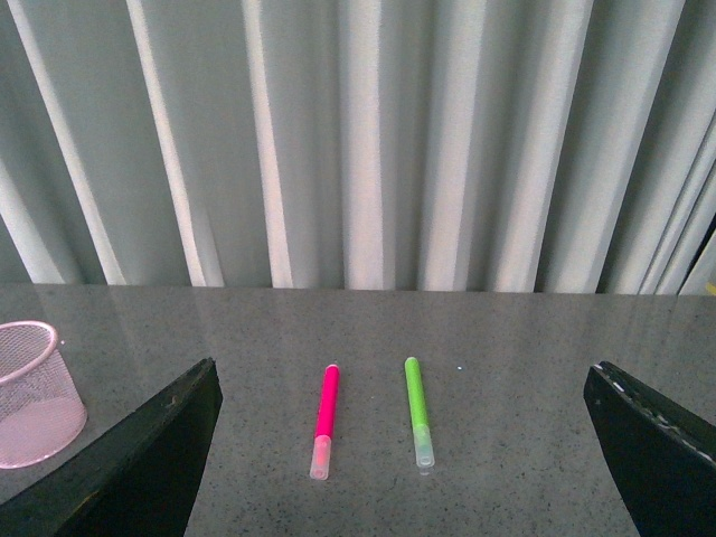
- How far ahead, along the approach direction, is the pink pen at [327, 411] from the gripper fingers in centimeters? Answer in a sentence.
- Moving straight along its axis, the tool tip reaches the level of the pink pen at [327, 411] after 23.1 centimetres.
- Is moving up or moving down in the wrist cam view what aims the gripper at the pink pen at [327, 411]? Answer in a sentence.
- In the wrist camera image, pointing straight at the pink pen at [327, 411] requires the gripper to move down.
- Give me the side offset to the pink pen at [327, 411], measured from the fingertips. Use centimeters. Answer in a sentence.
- The side offset from the fingertips to the pink pen at [327, 411] works out to 3.9 centimetres left.
